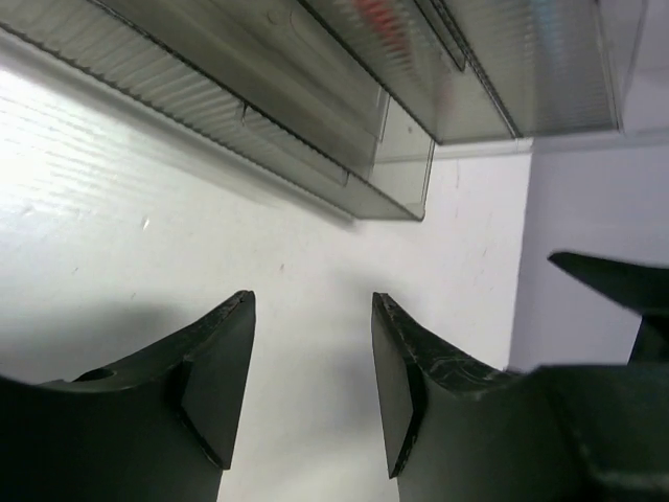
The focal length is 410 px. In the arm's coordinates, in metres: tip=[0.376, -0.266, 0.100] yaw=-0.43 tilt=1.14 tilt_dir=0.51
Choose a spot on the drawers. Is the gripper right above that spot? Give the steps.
Drawers: at (314, 94)
Spot straight below the gripper: (180, 282)
Offset right in the image ≈ 0.071 m
Offset up in the image ≈ 0.103 m
Image right, in the arm's axes = (cos(yaw), sin(yaw)) = (cos(-0.43), sin(-0.43)) = (0.909, -0.417)
Image up, in the arm's axes = (-sin(yaw), cos(yaw)) = (0.417, 0.909)
Move = offset right * image right + offset up * image up = 0.071 * (0.909, -0.417) + 0.103 * (0.417, 0.909) = (0.107, 0.064) m
New position = tip + move = (0.376, -0.266) + (0.107, 0.064) = (0.483, -0.202) m
Length of the move = sqrt(0.107^2 + 0.064^2) = 0.125 m
Lined up (within 0.02 m)? 0.125 >= 0.02, so no
